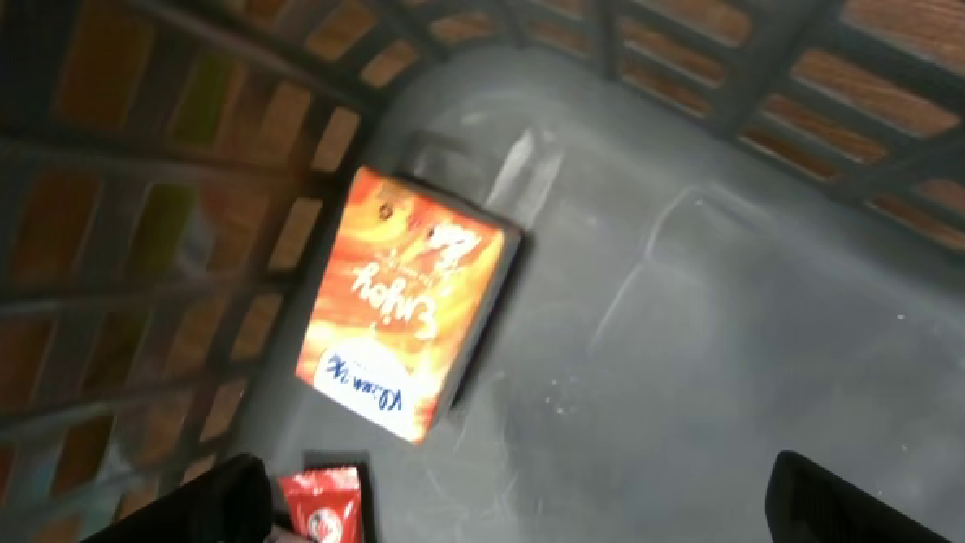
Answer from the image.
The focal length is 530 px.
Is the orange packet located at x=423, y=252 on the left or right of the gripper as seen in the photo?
left
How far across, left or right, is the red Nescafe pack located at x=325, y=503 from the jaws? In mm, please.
left 74
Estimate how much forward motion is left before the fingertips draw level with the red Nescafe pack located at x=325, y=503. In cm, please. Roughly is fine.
8
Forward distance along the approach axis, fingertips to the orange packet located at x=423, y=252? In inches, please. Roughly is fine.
3
